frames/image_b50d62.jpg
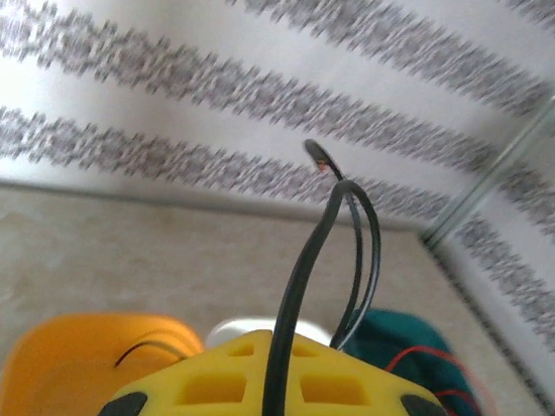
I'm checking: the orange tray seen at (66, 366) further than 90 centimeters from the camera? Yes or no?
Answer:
no
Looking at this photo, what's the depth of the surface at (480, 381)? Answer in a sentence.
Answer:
The surface at (480, 381) sits about 60.8 centimeters away.
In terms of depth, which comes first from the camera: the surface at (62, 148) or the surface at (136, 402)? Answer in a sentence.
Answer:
That would be the surface at (136, 402).
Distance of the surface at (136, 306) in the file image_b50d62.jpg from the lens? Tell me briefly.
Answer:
Looks like 45.3 centimeters.
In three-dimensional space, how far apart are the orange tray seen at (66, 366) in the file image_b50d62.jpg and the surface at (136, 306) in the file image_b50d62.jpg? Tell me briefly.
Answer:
Looks like 10.1 centimeters.
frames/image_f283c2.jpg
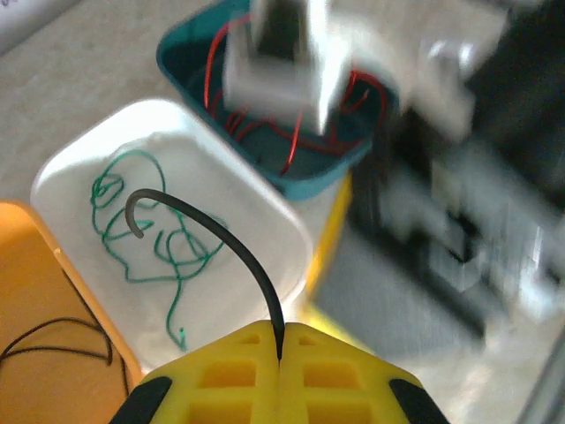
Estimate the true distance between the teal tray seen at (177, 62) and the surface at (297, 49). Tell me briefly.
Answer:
Around 33.3 centimeters.
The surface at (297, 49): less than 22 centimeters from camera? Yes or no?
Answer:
yes
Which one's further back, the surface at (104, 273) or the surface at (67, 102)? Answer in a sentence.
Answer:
My answer is the surface at (67, 102).
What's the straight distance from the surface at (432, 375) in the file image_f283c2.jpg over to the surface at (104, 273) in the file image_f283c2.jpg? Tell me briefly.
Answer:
Roughly 30.9 centimeters in a straight line.
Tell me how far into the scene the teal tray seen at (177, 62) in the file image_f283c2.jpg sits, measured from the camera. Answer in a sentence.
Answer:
That's 38.9 centimeters.
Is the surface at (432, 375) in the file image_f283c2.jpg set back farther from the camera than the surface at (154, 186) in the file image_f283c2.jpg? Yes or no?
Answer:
no
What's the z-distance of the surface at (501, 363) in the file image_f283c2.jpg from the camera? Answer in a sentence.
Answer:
I'd estimate 28.7 centimeters.
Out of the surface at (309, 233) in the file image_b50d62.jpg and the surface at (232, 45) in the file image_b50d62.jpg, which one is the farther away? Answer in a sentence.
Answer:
I'd go with the surface at (309, 233) in the file image_b50d62.jpg.
